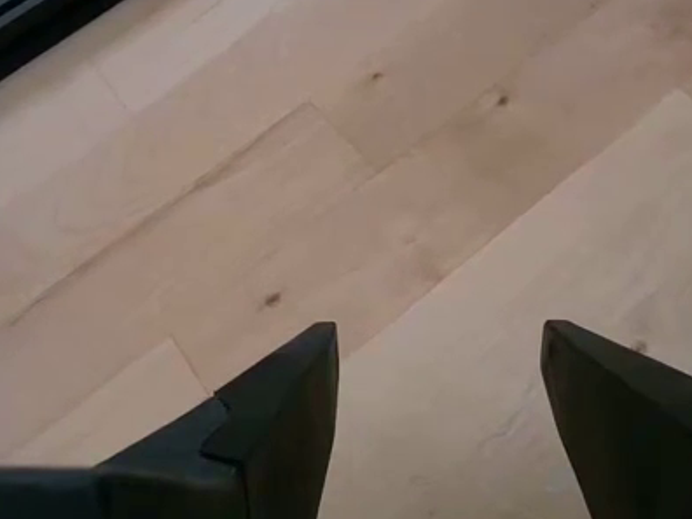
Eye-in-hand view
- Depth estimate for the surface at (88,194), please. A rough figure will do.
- 9 inches
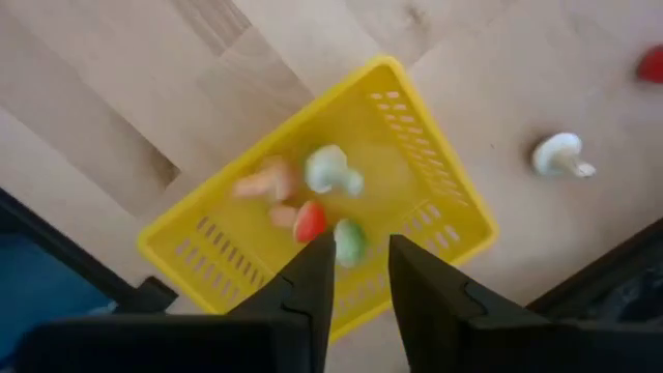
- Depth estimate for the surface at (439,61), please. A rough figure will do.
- 8 inches
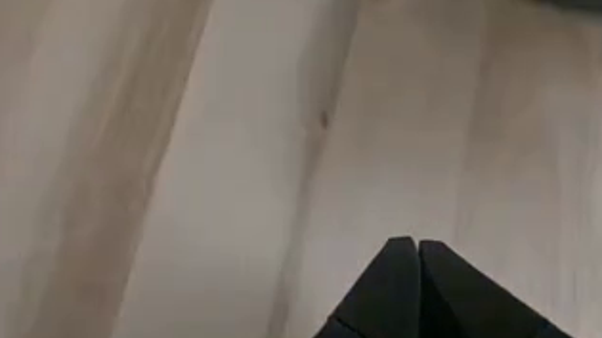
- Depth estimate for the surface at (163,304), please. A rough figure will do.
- 7 inches
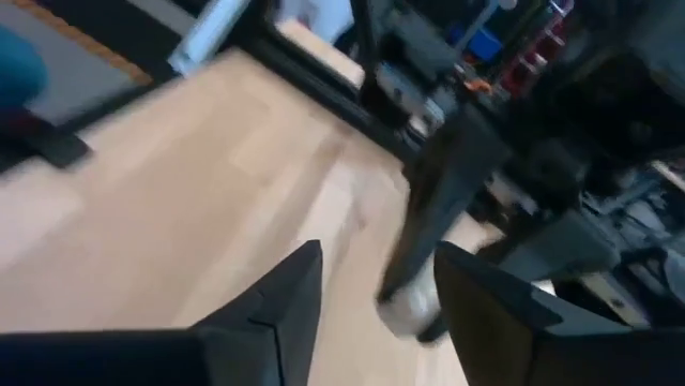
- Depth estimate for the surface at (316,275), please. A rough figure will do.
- 4 inches
